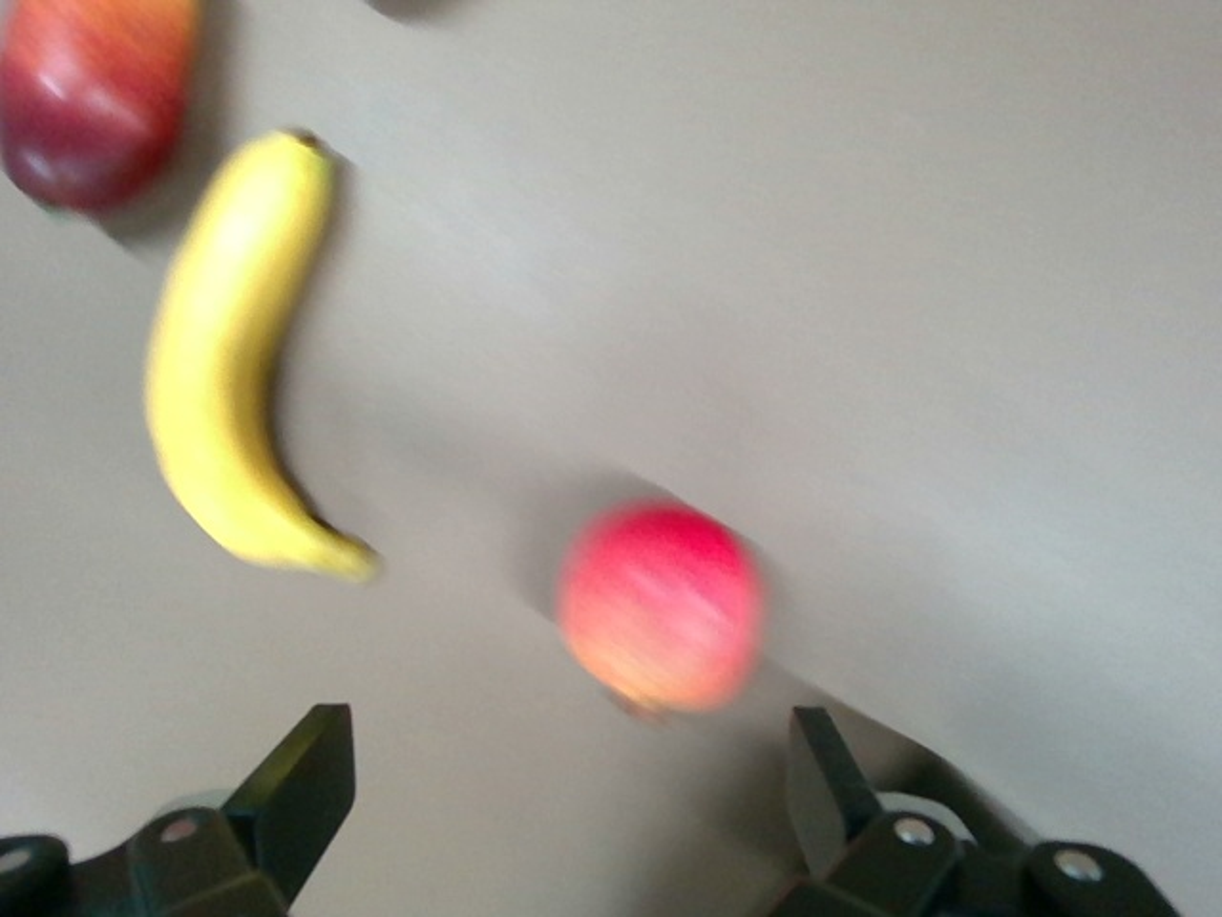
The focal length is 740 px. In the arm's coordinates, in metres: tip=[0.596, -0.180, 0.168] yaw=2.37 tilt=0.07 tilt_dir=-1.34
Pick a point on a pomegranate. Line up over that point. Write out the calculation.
Pomegranate: at (659, 616)
Where the gripper would land: (606, 624)
Gap right in the image ≈ 0.018 m
Gap up in the image ≈ 0.004 m
Image right, in the arm's axes = (cos(yaw), sin(yaw)) = (cos(2.37), sin(2.37)) = (-0.717, 0.697)
Image up, in the arm's axes = (-sin(yaw), cos(yaw)) = (-0.697, -0.717)
Move = gap right × image right + gap up × image up = 0.018 × (-0.717, 0.697) + 0.004 × (-0.697, -0.717) = (-0.016, 0.010) m
New position = tip + move = (0.596, -0.180) + (-0.016, 0.010) = (0.580, -0.170) m
Distance to move = √((-0.016)² + 0.010²) = 0.019 m
Lined up to begin with (within 0.02 m)? 0.019 < 0.02, so yes
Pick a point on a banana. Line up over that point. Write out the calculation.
Banana: at (239, 268)
Where the gripper would land: (606, 624)
Gap right in the image ≈ -0.152 m
Gap up in the image ≈ 0.139 m
Image right, in the arm's axes = (cos(yaw), sin(yaw)) = (cos(2.37), sin(2.37)) = (-0.717, 0.697)
Image up, in the arm's axes = (-sin(yaw), cos(yaw)) = (-0.697, -0.717)
Move = gap right × image right + gap up × image up = -0.152 × (-0.717, 0.697) + 0.139 × (-0.697, -0.717) = (0.012, -0.206) m
New position = tip + move = (0.596, -0.180) + (0.012, -0.206) = (0.608, -0.386) m
Distance to move = √(0.012² + (-0.206)²) = 0.206 m
Lined up to begin with (within 0.02 m)? 0.206 ≥ 0.02, so no
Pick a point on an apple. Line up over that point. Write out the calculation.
Apple: at (96, 71)
Where the gripper would land: (606, 624)
Gap right in the image ≈ -0.196 m
Gap up in the image ≈ 0.211 m
Image right, in the arm's axes = (cos(yaw), sin(yaw)) = (cos(2.37), sin(2.37)) = (-0.717, 0.697)
Image up, in the arm's axes = (-sin(yaw), cos(yaw)) = (-0.697, -0.717)
Move = gap right × image right + gap up × image up = -0.196 × (-0.717, 0.697) + 0.211 × (-0.697, -0.717) = (-0.007, -0.288) m
New position = tip + move = (0.596, -0.180) + (-0.007, -0.288) = (0.589, -0.468) m
Distance to move = √((-0.007)² + (-0.288)²) = 0.288 m
Lined up to begin with (within 0.02 m)? 0.288 ≥ 0.02, so no
